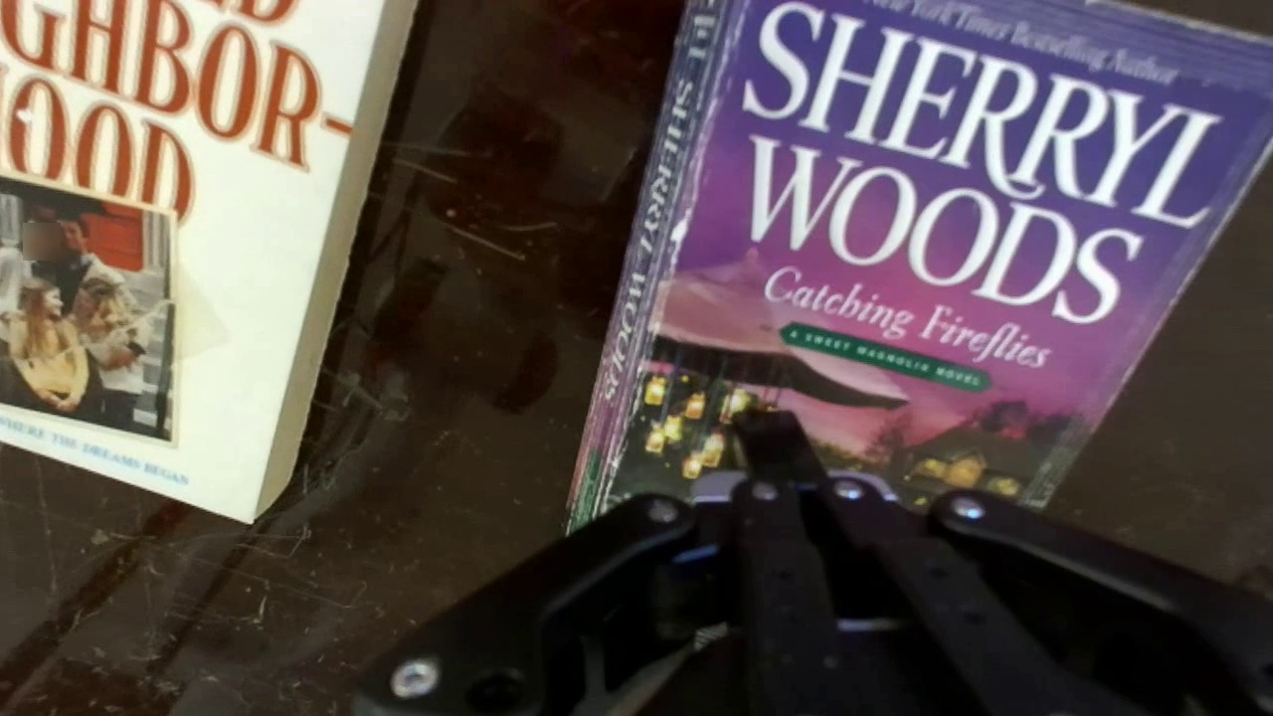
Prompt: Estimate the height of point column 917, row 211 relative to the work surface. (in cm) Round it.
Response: It's 3 cm up.

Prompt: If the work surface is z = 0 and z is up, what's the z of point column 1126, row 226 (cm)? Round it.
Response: Its height is 3 cm.

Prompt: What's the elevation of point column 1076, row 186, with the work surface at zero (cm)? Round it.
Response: Its height is 3 cm.

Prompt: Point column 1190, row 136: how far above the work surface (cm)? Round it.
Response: Its height is 3 cm.

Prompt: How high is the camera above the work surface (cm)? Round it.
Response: It's 17 cm up.

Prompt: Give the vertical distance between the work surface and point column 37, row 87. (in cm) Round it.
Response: Its height is 2 cm.

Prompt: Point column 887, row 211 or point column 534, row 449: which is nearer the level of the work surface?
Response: It's point column 534, row 449.

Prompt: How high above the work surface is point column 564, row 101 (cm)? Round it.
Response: It's 0 cm up.

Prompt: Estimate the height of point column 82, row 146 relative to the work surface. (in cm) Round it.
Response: It's 2 cm up.

